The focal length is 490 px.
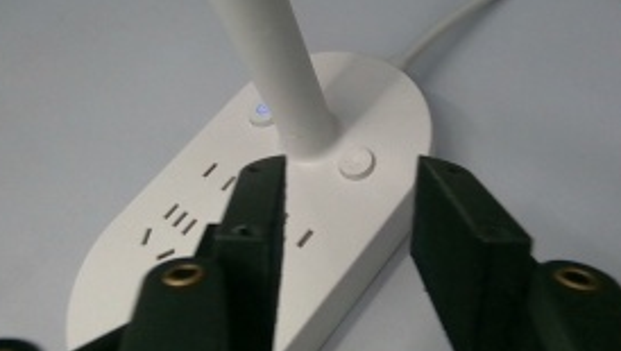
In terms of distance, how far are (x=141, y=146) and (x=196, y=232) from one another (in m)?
0.098

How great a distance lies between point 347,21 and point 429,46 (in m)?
0.052

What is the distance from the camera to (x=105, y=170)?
27.3 cm

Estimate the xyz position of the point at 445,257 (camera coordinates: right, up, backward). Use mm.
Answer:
(24, -14, -88)

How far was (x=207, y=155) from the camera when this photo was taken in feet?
0.718

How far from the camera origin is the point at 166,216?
0.208 m

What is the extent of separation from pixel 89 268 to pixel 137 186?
0.065m

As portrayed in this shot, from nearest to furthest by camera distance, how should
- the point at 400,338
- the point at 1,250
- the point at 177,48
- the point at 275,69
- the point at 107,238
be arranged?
the point at 275,69 < the point at 400,338 < the point at 107,238 < the point at 1,250 < the point at 177,48

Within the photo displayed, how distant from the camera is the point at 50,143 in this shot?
29.7 centimetres

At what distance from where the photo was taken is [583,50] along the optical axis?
0.755 ft

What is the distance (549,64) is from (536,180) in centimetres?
6.3

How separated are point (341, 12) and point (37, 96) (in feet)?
0.690

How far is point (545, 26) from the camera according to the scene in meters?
0.243

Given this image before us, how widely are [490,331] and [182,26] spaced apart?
0.964 ft

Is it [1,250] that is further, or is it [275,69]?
[1,250]

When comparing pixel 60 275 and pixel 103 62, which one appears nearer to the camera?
pixel 60 275

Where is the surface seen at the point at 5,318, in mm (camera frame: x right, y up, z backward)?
(-151, -71, -241)

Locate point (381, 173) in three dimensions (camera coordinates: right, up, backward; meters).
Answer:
(0.027, 0.001, -0.191)

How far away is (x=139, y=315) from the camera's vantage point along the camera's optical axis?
6.2cm

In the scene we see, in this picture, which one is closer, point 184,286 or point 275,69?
point 184,286

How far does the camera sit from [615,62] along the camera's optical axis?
223 mm

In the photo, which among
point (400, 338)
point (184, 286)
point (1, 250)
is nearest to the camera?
point (184, 286)

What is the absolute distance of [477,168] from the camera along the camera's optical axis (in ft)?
0.707
